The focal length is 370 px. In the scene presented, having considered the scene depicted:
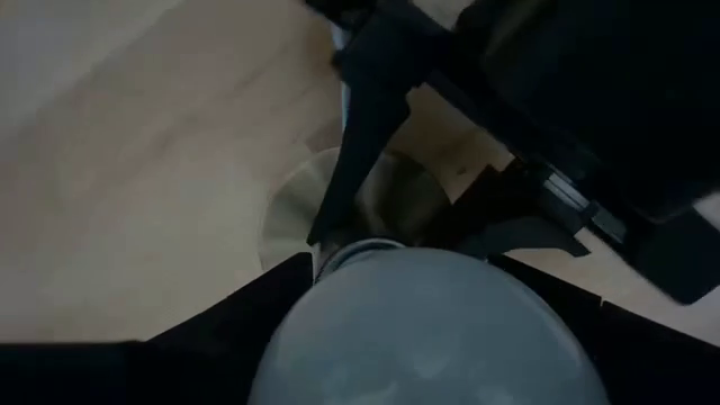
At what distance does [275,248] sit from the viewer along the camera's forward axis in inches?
7.44

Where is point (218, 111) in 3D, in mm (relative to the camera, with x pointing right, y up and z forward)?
(-74, 48, 188)

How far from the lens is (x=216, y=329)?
63 mm

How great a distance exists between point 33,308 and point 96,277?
0.118 ft

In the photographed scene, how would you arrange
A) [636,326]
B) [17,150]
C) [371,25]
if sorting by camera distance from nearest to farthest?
[636,326] < [371,25] < [17,150]

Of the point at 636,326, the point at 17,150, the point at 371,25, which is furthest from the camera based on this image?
the point at 17,150

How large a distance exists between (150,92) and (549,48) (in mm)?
184

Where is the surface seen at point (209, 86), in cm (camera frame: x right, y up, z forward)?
(-7.8, 6.0, 18.6)

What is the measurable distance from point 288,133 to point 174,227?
0.078 metres

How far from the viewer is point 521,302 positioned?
0.214 ft

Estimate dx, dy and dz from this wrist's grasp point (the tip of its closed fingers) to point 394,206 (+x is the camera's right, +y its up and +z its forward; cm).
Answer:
(0.3, 1.8, 4.7)

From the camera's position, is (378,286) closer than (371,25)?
Yes

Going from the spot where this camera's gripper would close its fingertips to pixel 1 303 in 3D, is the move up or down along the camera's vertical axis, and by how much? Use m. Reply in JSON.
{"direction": "down", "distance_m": 0.033}

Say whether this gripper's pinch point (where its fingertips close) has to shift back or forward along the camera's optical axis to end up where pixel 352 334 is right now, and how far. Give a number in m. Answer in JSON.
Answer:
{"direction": "back", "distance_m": 0.049}

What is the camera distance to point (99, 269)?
0.626 feet

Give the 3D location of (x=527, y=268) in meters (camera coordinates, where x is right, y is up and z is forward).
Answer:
(0.042, -0.016, 0.094)

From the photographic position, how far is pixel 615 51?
7.0 cm

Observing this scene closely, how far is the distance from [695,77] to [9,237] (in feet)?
0.894

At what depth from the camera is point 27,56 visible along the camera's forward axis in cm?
17.6

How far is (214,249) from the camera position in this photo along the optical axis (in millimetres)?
196

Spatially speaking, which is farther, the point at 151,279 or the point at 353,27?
the point at 151,279

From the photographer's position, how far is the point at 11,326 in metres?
0.190

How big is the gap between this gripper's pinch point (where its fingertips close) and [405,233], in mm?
38

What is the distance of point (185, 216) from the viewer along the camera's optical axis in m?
0.192

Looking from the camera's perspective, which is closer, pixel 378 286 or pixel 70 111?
pixel 378 286

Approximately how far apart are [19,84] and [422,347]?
22.8cm

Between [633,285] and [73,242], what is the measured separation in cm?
32.0
